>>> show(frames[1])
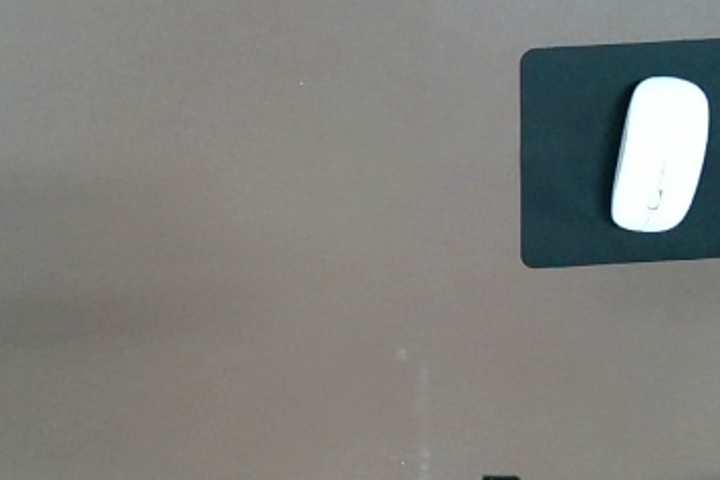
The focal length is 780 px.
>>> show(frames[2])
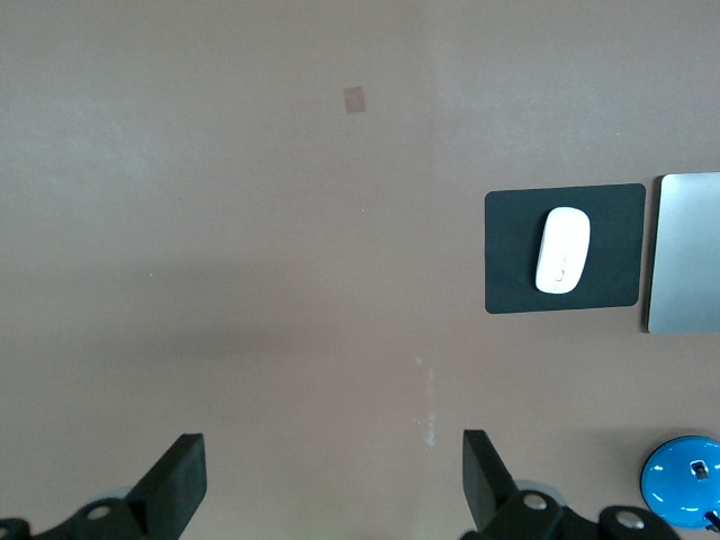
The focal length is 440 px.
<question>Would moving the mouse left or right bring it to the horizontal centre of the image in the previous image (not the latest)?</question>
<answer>left</answer>
